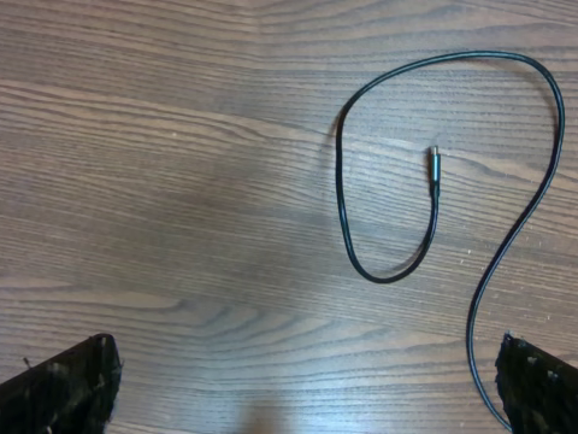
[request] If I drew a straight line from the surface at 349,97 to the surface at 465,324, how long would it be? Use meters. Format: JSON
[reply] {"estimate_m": 0.225}
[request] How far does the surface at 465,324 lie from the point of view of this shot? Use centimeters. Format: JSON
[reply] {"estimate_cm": 34.1}
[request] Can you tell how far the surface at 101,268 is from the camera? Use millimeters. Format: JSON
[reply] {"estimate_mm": 345}
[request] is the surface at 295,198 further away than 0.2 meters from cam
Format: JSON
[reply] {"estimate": true}
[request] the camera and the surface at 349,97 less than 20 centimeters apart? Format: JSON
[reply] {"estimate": false}
